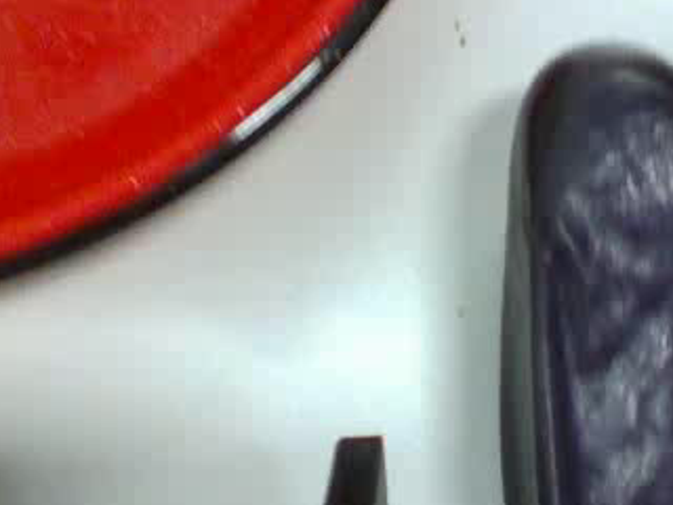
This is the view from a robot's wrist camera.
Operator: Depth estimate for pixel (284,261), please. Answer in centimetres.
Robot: 23.9 centimetres.
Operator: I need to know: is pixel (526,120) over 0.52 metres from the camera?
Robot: No.
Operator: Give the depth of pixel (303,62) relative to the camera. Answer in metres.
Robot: 0.216 metres.
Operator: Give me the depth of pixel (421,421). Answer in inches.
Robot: 9.1 inches.
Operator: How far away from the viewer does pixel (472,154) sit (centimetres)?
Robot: 24.2 centimetres.
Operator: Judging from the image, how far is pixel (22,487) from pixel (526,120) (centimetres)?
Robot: 11.1 centimetres.
